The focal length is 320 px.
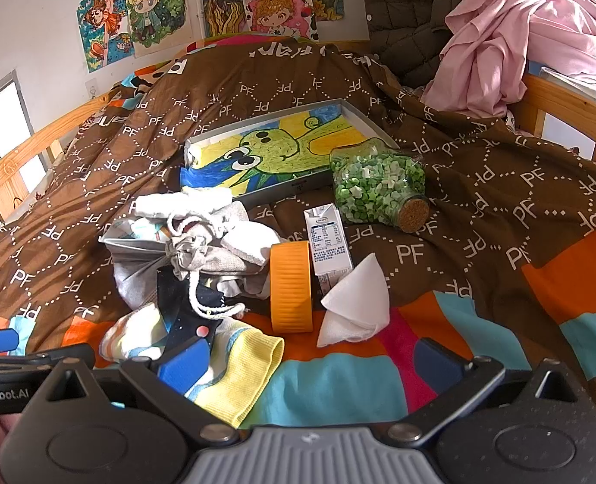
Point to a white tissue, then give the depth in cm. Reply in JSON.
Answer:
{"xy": [358, 304], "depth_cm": 29.7}

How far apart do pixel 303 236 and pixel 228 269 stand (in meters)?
0.138

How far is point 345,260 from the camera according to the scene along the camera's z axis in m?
0.327

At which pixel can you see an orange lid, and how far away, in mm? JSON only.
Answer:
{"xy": [292, 287], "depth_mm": 321}

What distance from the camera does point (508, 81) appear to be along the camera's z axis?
413 mm

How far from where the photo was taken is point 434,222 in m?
0.390

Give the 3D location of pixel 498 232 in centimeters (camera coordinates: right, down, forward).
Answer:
(21.5, -1.3, 29.6)

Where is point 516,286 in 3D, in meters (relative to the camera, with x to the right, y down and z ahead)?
(0.208, 0.040, 0.250)

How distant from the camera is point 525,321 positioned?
23.6 centimetres

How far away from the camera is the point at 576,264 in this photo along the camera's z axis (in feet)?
0.700

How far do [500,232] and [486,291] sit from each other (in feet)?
0.217

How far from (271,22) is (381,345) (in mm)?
1218

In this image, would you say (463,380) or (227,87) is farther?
(227,87)

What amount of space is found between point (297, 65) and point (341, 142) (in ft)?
0.949

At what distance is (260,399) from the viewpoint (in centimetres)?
24.8

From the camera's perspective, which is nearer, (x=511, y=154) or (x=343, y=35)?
(x=511, y=154)

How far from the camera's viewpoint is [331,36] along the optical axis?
3.474ft

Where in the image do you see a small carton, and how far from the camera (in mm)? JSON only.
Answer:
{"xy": [327, 239], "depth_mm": 357}

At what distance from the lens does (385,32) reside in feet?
2.514

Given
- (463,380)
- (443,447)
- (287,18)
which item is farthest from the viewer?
(287,18)
